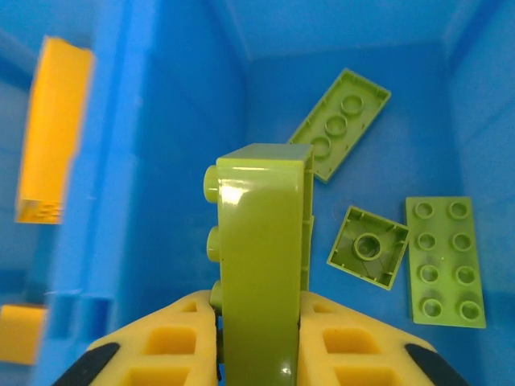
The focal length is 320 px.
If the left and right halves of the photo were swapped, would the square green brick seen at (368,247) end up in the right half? no
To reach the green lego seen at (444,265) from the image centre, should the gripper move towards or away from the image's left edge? away from
